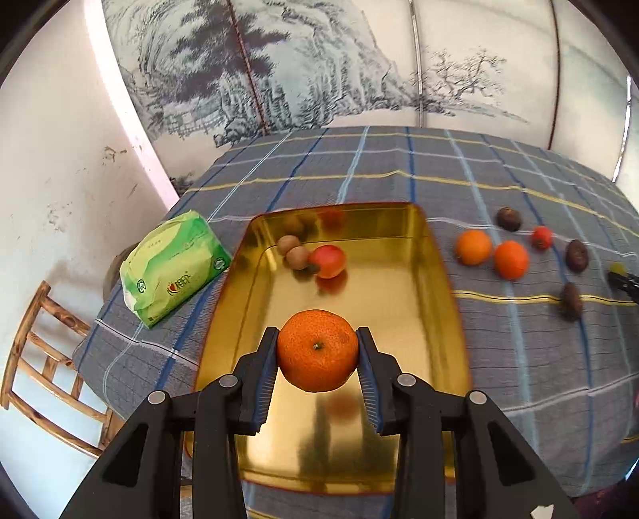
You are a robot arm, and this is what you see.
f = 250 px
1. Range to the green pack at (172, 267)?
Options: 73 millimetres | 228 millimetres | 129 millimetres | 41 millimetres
228 millimetres
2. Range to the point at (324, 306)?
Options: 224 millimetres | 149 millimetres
224 millimetres
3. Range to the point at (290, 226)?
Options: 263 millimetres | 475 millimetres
263 millimetres
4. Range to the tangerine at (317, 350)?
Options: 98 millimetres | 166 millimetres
98 millimetres
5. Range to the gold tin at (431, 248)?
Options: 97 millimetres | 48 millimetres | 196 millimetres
196 millimetres
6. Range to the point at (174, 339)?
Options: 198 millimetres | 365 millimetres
198 millimetres
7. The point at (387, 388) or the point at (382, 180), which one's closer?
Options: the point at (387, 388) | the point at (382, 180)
the point at (387, 388)
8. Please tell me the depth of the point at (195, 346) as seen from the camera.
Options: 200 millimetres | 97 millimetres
200 millimetres
